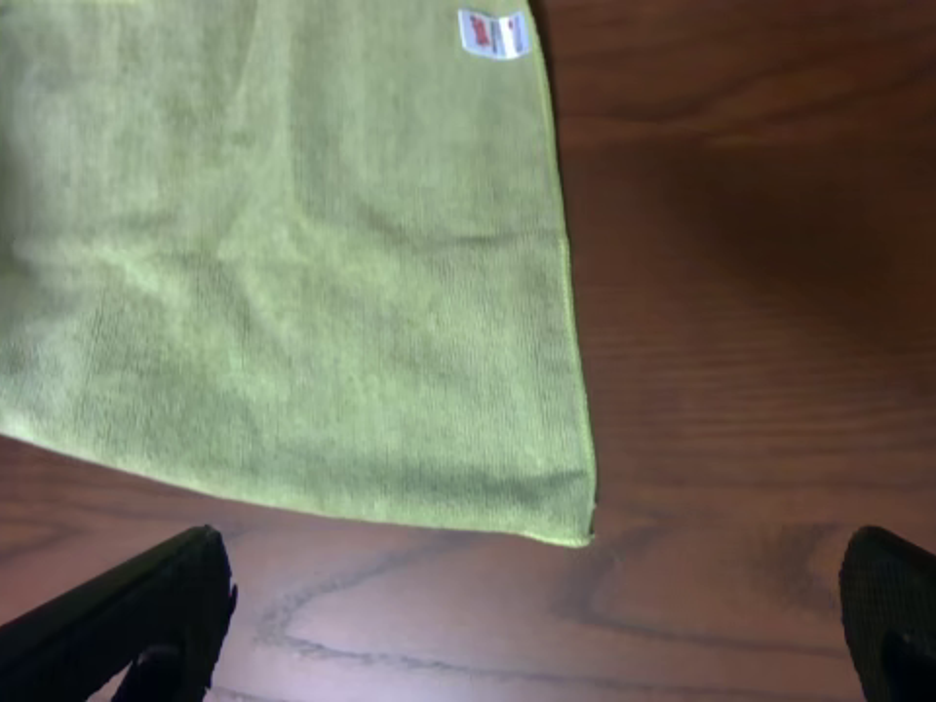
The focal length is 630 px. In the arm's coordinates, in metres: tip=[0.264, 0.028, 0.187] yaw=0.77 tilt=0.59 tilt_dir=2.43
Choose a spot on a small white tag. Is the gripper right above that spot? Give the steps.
Small white tag: at (496, 36)
Going straight down, the gripper lands at: (554, 494)
Gap right in the image ≈ -0.029 m
Gap up in the image ≈ 0.227 m
Image right, in the arm's axes = (cos(yaw), sin(yaw)) = (cos(0.77), sin(0.77)) = (0.718, 0.696)
Image up, in the arm's axes = (-sin(yaw), cos(yaw)) = (-0.696, 0.718)
Move = gap right × image right + gap up × image up = -0.029 × (0.718, 0.696) + 0.227 × (-0.696, 0.718) = (-0.179, 0.143) m
New position = tip + move = (0.264, 0.028) + (-0.179, 0.143) = (0.085, 0.171) m
Length of the move = √((-0.179)² + 0.143²) = 0.229 m
Lined up (within 0.02 m)? 0.229 ≥ 0.02, so no
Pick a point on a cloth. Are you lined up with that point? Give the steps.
Cloth: at (262, 322)
Going straight down, the gripper lands at: (554, 494)
Gap right in the image ≈ -0.143 m
Gap up in the image ≈ 0.081 m
Image right, in the arm's axes = (cos(yaw), sin(yaw)) = (cos(0.77), sin(0.77)) = (0.718, 0.696)
Image up, in the arm's axes = (-sin(yaw), cos(yaw)) = (-0.696, 0.718)
Move = gap right × image right + gap up × image up = -0.143 × (0.718, 0.696) + 0.081 × (-0.696, 0.718) = (-0.159, -0.041) m
New position = tip + move = (0.264, 0.028) + (-0.159, -0.041) = (0.105, -0.013) m
Length of the move = √((-0.159)² + (-0.041)²) = 0.164 m
Lined up (within 0.02 m)? 0.164 ≥ 0.02, so no
